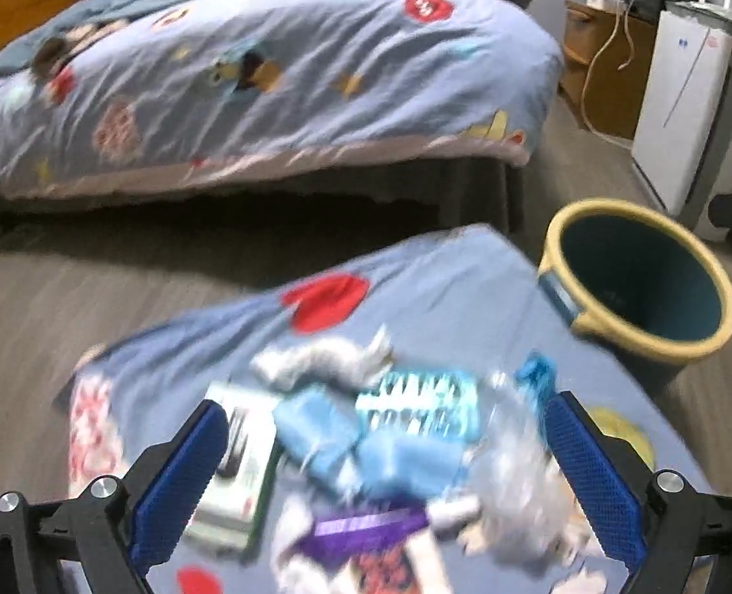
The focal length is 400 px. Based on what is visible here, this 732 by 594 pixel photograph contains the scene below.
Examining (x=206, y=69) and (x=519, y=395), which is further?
(x=206, y=69)

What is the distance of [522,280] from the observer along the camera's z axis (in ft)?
1.319

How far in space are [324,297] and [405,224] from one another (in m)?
0.515

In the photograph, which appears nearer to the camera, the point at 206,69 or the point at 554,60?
the point at 554,60

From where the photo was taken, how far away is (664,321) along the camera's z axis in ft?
1.540

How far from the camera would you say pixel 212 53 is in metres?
0.574

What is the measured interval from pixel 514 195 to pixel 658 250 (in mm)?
273

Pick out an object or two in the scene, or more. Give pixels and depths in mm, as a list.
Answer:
- blue cartoon-print cloth [440,290]: 403 mm

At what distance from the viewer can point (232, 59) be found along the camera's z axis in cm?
57.0

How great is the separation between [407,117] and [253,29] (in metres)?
0.334

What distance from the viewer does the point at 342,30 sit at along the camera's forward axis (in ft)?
1.683

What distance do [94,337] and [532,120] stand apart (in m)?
0.878

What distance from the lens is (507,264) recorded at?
1.375ft

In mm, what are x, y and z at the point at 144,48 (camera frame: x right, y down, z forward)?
(-459, -497, 601)

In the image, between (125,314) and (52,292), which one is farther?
(52,292)

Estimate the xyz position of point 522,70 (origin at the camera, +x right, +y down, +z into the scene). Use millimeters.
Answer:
(193, -286, 415)

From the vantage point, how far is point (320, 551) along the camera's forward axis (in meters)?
0.224

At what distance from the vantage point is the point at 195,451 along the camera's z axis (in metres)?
0.089
